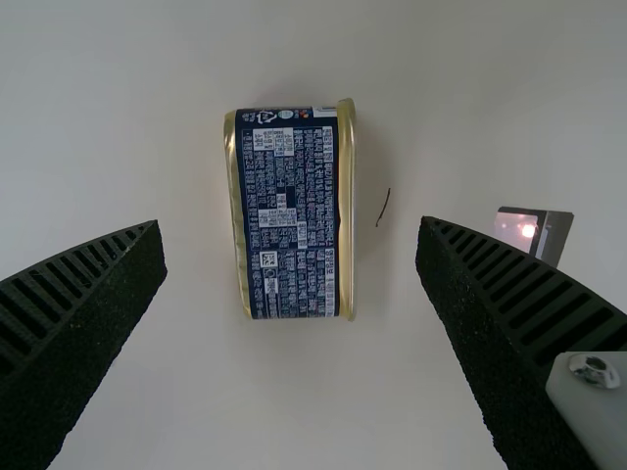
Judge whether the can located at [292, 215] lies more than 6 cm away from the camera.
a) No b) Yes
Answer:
b
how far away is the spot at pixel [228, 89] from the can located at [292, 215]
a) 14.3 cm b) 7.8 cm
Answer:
b
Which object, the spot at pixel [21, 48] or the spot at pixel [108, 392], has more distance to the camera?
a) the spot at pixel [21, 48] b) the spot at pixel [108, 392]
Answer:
b
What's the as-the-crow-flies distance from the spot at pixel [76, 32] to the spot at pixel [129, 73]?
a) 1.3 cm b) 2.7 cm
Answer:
b
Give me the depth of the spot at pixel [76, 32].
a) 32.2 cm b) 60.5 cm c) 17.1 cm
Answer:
c
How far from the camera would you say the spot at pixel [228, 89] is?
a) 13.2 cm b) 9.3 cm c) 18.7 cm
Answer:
c
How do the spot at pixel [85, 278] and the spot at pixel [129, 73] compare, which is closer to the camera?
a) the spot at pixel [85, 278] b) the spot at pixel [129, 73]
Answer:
a
